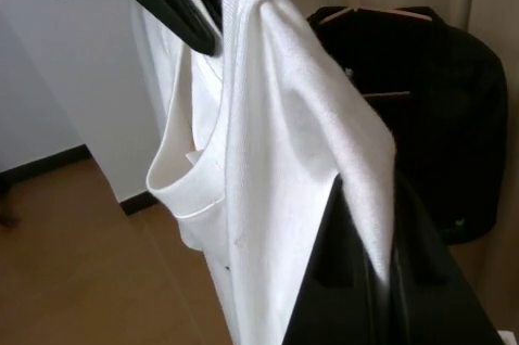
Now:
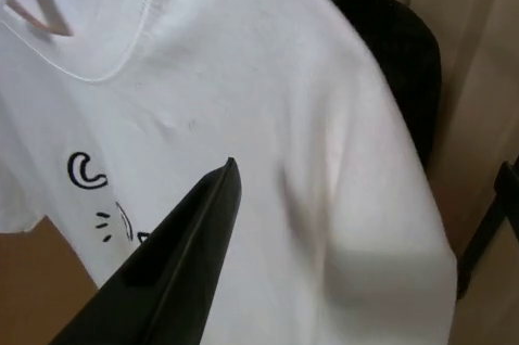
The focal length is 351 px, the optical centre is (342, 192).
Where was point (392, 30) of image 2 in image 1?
[453, 59]
